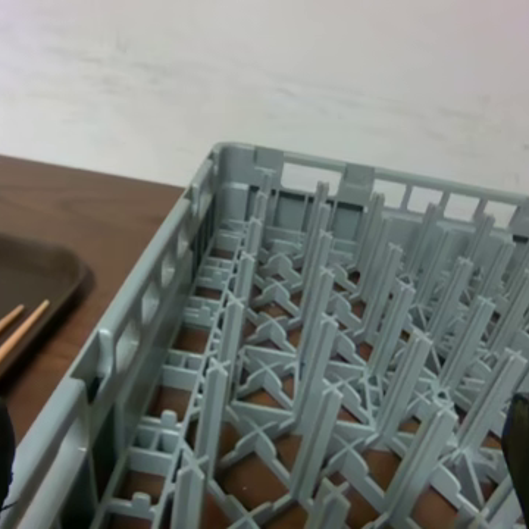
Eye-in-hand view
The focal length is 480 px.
Prompt: From which side should air be blown at the rack at (x=384, y=351) to move it toward the photo's middle, right or left?
Response: right

Prompt: In a selfie-style mirrored version of this photo, is the rack at (x=384, y=351) on the left side?
Response: yes

